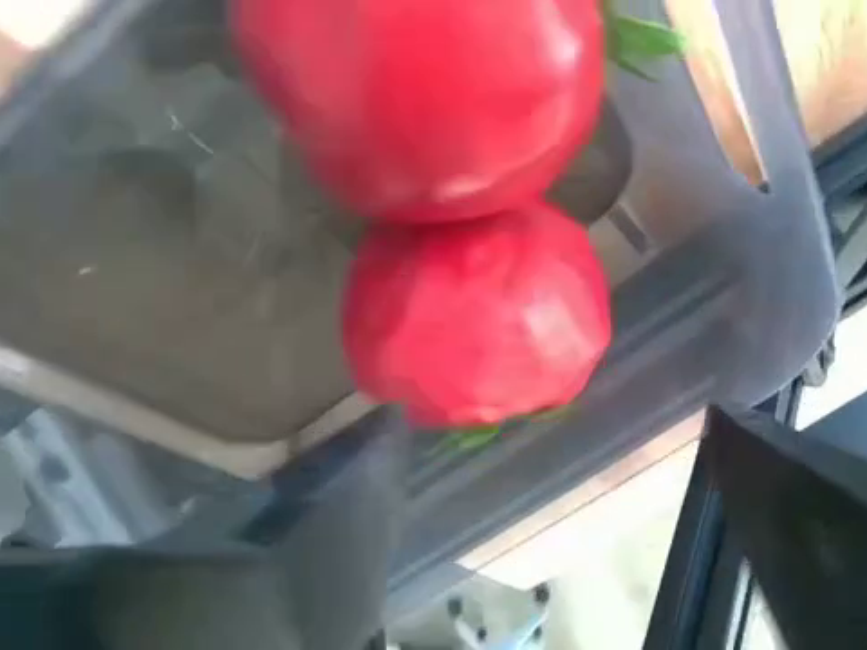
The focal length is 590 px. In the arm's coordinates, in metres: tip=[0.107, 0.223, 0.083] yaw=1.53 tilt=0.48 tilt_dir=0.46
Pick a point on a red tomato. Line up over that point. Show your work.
Red tomato: at (475, 313)
Spot straight below the gripper: (546, 370)
Offset right in the picture ≈ -0.014 m
Offset up in the picture ≈ 0.013 m
Picture right, in the arm's axes = (cos(yaw), sin(yaw)) = (cos(1.53), sin(1.53)) = (0.041, 0.999)
Picture up, in the arm's axes = (-sin(yaw), cos(yaw)) = (-0.999, 0.041)
Move = offset right × picture right + offset up × picture up = -0.014 × (0.041, 0.999) + 0.013 × (-0.999, 0.041) = (-0.014, -0.013) m
New position = tip + move = (0.107, 0.223) + (-0.014, -0.013) = (0.093, 0.210) m
Distance to move = √((-0.014)² + (-0.013)²) = 0.019 m
Lined up before moving (within 0.02 m)? 0.019 < 0.02, so yes
